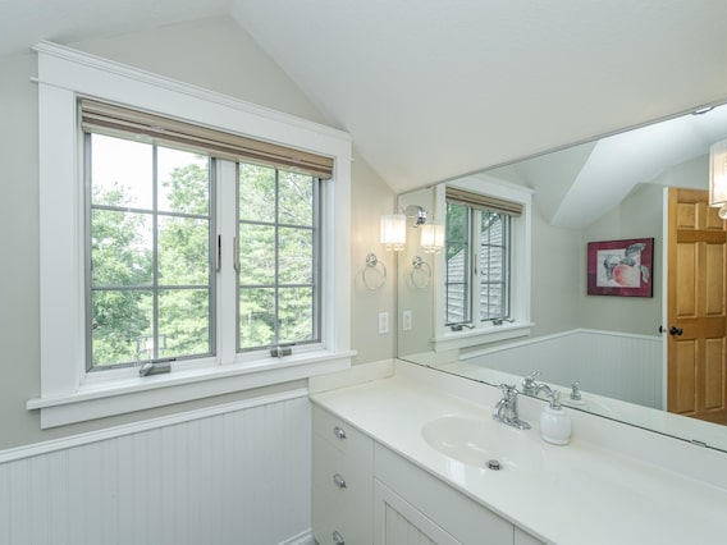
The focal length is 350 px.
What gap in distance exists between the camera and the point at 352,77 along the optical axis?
1.54 meters

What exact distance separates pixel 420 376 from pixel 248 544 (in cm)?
113

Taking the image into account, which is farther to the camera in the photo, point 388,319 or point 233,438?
point 388,319

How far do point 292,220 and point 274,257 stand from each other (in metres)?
0.22

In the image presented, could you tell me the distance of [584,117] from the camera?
3.89 feet

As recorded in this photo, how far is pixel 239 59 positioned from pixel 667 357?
206 centimetres

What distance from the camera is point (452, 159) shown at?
1.68m

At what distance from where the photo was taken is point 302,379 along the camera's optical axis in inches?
70.0

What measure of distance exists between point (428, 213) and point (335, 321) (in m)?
0.80

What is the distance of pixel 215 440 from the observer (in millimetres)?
1558

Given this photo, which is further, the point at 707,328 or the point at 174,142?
the point at 174,142

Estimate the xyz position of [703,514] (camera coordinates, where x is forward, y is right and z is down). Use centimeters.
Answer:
(86, 87, 62)

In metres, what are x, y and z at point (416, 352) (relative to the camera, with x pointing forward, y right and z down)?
(2.02, 0.31, 0.47)

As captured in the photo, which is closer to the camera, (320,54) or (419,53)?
(419,53)

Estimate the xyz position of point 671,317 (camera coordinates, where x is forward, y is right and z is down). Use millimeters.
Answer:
(1134, 1033, 153)

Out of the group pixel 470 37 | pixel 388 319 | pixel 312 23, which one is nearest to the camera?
pixel 470 37

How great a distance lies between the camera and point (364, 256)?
197 cm

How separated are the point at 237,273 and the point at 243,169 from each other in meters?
0.49

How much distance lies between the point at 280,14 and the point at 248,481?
2.04 m

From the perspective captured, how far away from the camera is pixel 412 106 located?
151 centimetres

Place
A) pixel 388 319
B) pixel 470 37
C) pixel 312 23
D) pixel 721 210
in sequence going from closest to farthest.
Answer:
pixel 721 210 < pixel 470 37 < pixel 312 23 < pixel 388 319

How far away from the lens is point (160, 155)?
1500 millimetres

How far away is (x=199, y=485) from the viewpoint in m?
1.52
